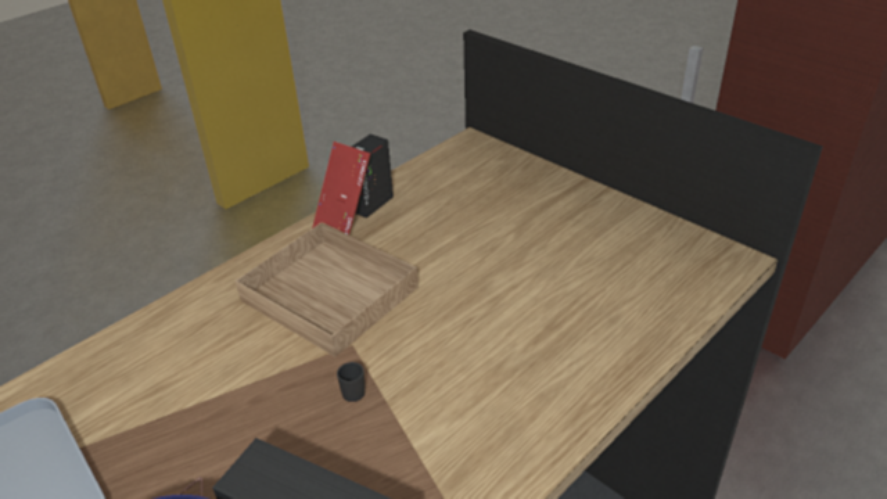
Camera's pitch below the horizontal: 38 degrees
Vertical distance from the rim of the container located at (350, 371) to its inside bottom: 0.036 m
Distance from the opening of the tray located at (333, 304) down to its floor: 0.040 m
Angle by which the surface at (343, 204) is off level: 58 degrees
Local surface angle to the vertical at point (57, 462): 90 degrees
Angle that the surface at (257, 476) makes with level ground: 0 degrees
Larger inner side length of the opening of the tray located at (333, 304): 0.209 m
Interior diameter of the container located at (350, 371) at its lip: 0.033 m
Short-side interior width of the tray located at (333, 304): 0.188 m
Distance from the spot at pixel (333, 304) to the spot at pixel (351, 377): 0.176 m
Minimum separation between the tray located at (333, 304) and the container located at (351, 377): 0.059 m
